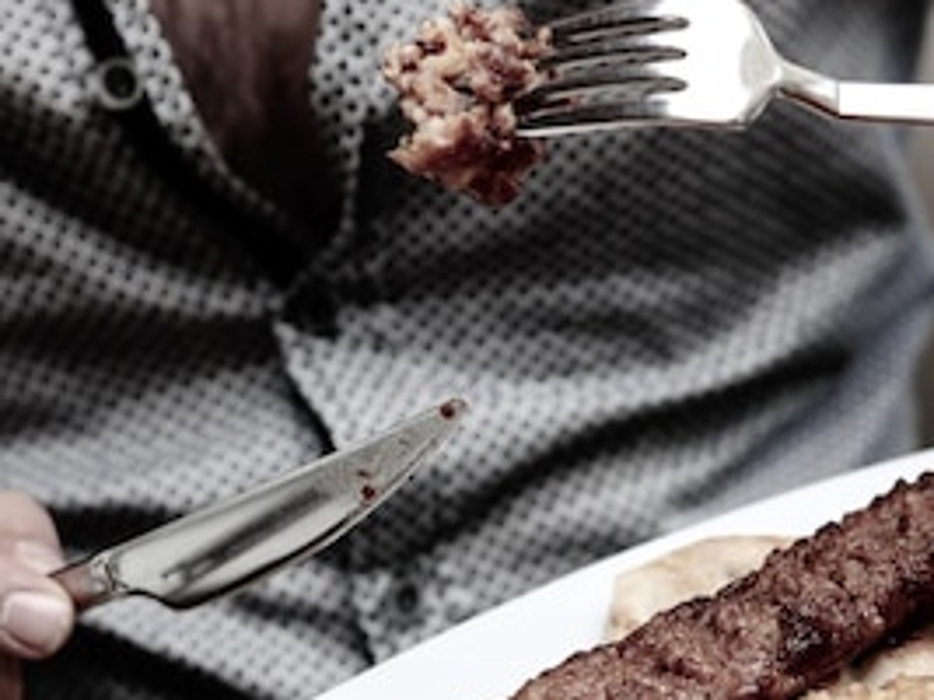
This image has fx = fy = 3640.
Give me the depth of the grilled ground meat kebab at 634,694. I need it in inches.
Approx. 32.6 in.

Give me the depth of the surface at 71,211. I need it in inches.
Approx. 41.1 in.

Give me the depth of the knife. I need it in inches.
Approx. 35.5 in.

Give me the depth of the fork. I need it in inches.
Approx. 33.2 in.

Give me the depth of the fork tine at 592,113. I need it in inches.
Approx. 33.3 in.

